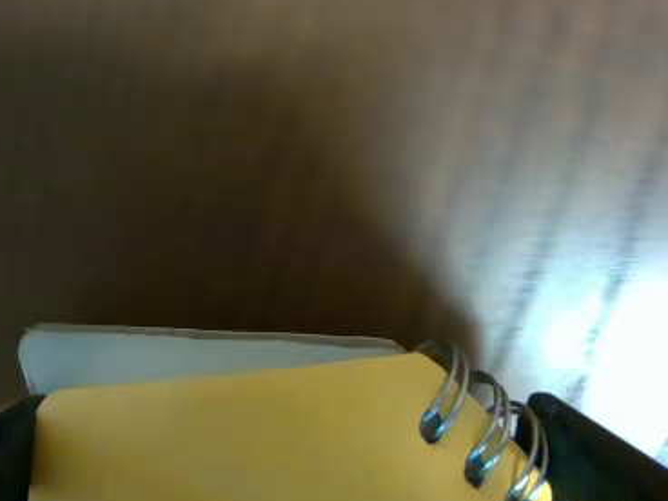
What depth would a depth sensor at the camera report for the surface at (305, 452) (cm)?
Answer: From the viewpoint of this photo, the surface at (305, 452) is 8.0 cm away.
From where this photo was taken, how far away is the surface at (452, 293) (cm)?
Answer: Measured from the camera, the surface at (452, 293) is 10.7 cm away.
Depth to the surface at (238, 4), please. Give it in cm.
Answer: From where the picture was taken, the surface at (238, 4) is about 9.3 cm away.
